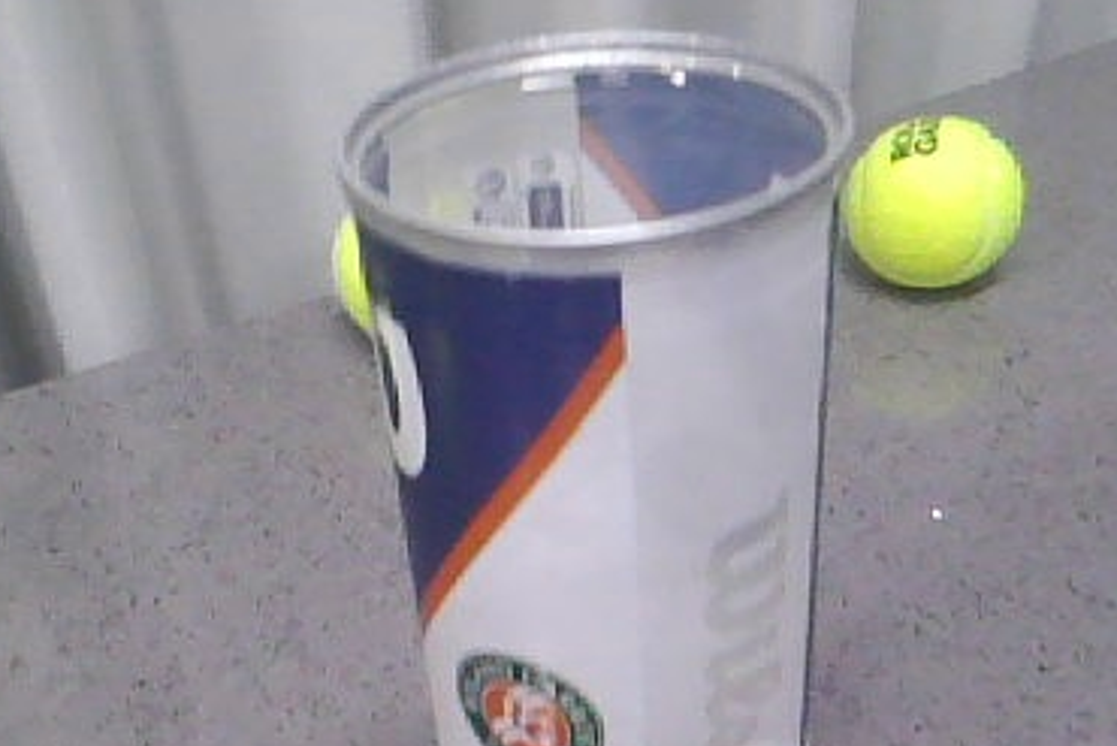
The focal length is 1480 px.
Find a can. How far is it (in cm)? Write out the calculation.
Position in the image: (611, 496)
Edge pixels: (393, 452), (820, 479)
Apparent span = sqrt((820 - 393)**2 + (479 - 452)**2) = 428 px
Actual span ~ 6.8 cm
Distance = focal length * actual span / apparent span = 1480 * 6.8 / 428 = 23.5 cm
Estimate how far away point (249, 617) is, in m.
0.453
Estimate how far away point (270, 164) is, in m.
0.605
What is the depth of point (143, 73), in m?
0.571
